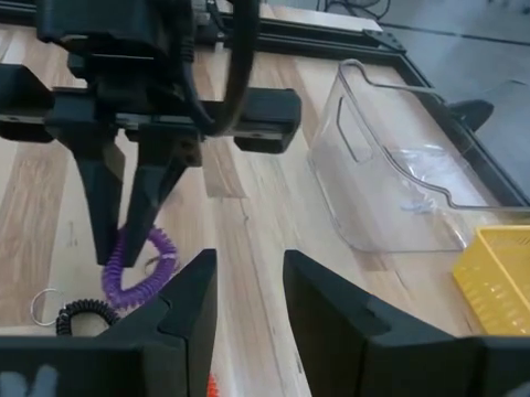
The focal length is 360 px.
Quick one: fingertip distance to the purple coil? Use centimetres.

9.2 cm

